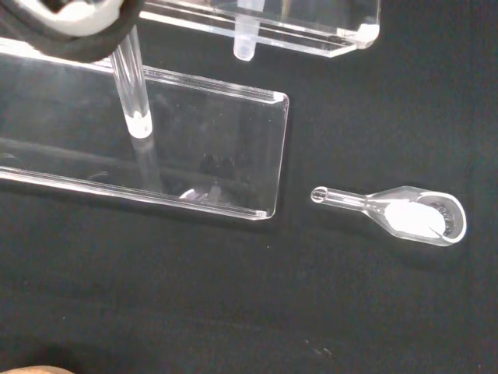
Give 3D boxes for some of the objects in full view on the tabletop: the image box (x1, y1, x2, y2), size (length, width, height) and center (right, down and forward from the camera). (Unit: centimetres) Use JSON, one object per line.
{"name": "clear glass weighing funnel", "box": [311, 186, 467, 246], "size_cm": [10.5, 3.2, 1.8], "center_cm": [9.7, 1.6, 32.7]}

